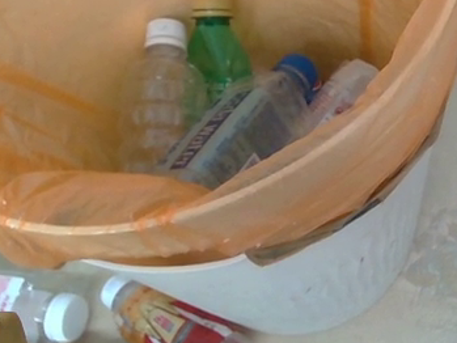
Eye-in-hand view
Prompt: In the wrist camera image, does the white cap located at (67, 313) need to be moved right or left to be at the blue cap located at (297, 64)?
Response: Right.

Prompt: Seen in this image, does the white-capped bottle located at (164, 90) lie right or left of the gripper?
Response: Left.

